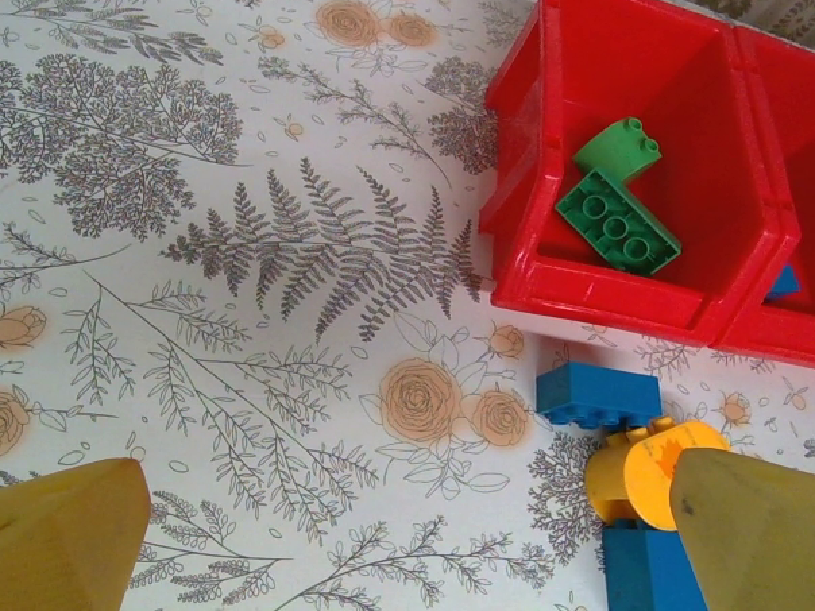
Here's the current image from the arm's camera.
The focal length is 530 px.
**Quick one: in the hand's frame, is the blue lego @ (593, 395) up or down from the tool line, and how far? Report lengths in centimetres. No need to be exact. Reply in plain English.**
The up/down move of the end effector in its own frame that lines it up with the blue lego @ (593, 395) is 8 centimetres down.

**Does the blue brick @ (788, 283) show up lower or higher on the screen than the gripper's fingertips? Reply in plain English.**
The blue brick @ (788, 283) is higher in the camera image.

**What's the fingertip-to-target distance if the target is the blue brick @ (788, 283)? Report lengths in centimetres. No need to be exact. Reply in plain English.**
Distance from the claw tips to the blue brick @ (788, 283) is estimated at 29 centimetres.

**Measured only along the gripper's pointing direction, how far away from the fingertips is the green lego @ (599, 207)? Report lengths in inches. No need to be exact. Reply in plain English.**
Along the tool axis, the green lego @ (599, 207) sits beyond the tool tip by 8 inches.

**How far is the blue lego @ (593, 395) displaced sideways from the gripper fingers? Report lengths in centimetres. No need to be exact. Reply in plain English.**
Centering the tool tip on the blue lego @ (593, 395) calls for a sideways translation of 9 centimetres to the right.

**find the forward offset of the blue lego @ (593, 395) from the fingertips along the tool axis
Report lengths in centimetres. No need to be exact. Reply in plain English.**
In the gripper's forward direction, the gap from the tips to the blue lego @ (593, 395) measures 12 centimetres.

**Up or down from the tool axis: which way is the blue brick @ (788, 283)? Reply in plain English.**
To aim directly at the blue brick @ (788, 283), the end effector must shift, in its own frame, down.

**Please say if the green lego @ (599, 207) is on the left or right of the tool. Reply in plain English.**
Relative to my fingers, the green lego @ (599, 207) is on my right.

